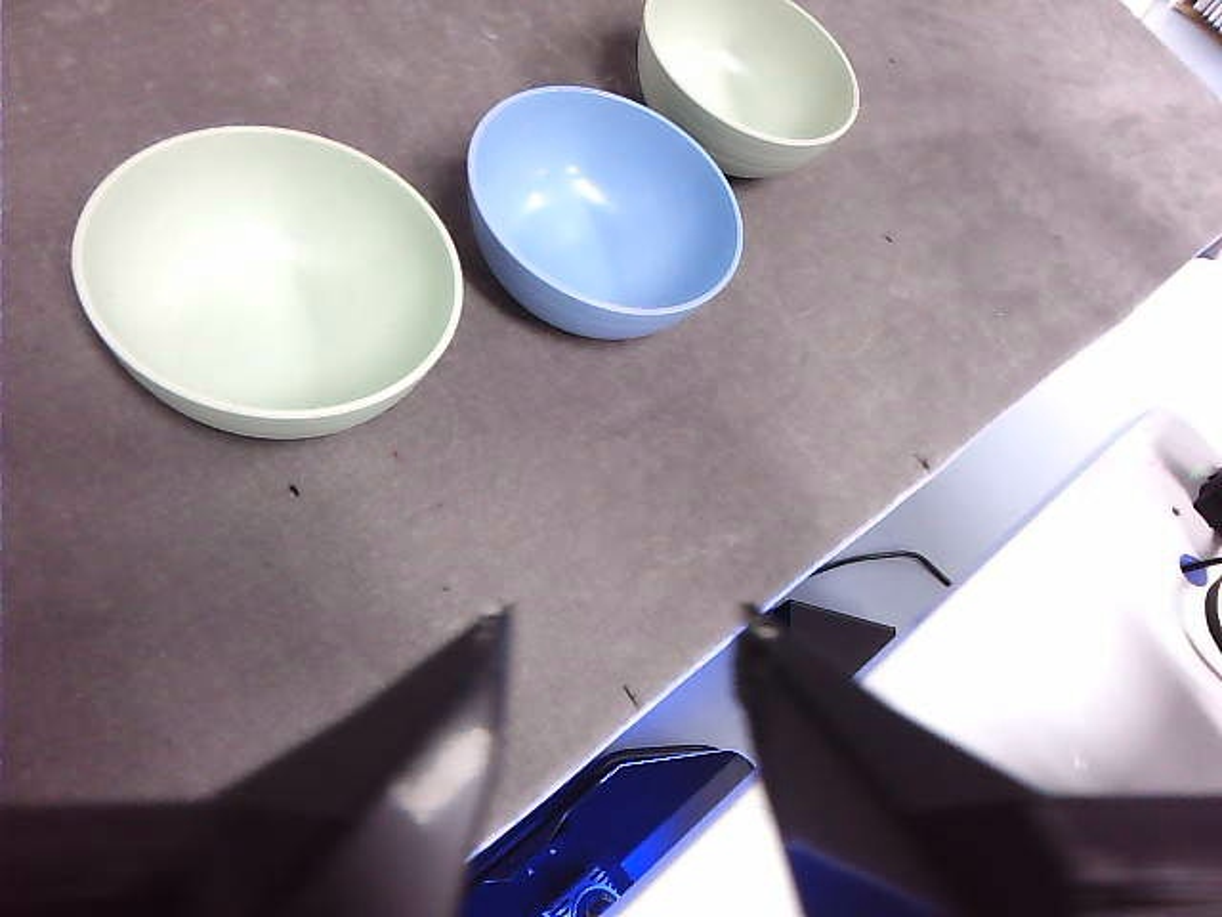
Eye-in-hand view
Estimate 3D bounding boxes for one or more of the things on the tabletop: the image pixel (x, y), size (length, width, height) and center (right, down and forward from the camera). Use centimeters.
- light green bowl: [281, 283], [13.5, 13.2, 5.7], [-13.3, -6.1, 35.6] cm
- blue bowl: [594, 211], [14.2, 13.2, 5.5], [-0.8, -11.6, 43.6] cm

